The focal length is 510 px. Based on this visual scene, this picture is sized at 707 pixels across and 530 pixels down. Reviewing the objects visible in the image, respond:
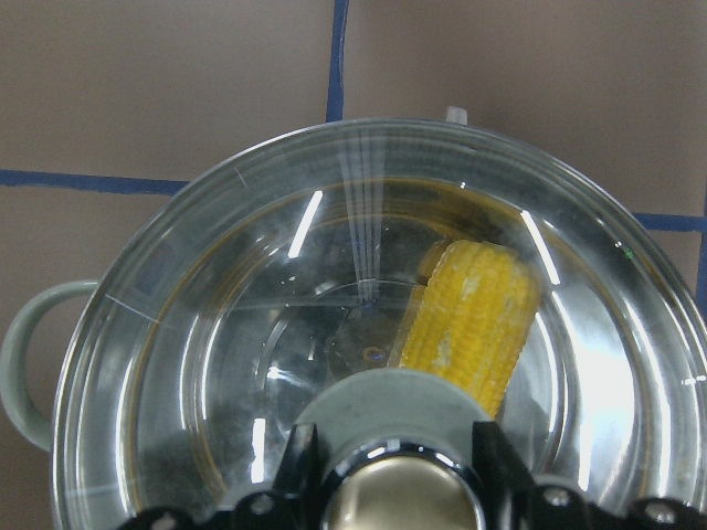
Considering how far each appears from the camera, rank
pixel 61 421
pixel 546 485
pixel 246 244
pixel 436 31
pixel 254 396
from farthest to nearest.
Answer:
pixel 436 31 > pixel 254 396 > pixel 246 244 > pixel 61 421 > pixel 546 485

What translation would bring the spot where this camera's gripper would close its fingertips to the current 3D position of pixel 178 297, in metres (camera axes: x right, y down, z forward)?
(-0.080, -0.045, 0.037)

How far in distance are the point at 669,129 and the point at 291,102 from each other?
235 mm

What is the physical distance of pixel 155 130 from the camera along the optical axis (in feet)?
1.04

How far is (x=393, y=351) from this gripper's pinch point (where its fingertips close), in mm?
101

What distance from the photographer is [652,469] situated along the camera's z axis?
199mm

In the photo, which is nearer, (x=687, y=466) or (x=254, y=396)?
(x=687, y=466)

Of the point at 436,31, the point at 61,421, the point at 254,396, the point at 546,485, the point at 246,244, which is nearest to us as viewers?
the point at 546,485

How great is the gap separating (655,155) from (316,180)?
9.31 inches

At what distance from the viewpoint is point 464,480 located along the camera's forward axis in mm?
128

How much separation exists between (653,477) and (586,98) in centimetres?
22.1

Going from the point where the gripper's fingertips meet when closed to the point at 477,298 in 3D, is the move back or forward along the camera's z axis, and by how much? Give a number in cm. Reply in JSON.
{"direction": "forward", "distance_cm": 6.4}

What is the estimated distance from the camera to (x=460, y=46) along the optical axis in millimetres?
316

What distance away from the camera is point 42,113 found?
0.32 meters

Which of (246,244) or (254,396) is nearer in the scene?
(246,244)

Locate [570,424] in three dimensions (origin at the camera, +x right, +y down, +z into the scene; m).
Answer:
(0.100, 0.075, 0.240)

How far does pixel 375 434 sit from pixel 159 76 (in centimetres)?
27.4

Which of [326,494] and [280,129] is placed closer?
[326,494]

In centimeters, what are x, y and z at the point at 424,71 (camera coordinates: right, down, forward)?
(4.2, -11.9, 31.6)

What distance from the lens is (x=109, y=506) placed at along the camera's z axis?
18.9 cm

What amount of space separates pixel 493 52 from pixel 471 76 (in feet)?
0.07

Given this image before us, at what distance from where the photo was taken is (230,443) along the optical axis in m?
0.24

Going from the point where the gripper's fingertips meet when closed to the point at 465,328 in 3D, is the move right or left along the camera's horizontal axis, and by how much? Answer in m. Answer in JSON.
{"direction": "right", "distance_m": 0.036}

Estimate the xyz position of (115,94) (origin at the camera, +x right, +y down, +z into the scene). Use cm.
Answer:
(-14.9, -10.6, 31.7)

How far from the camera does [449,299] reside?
0.23 meters

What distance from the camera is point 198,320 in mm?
214

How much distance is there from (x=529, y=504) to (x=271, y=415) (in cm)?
17.4
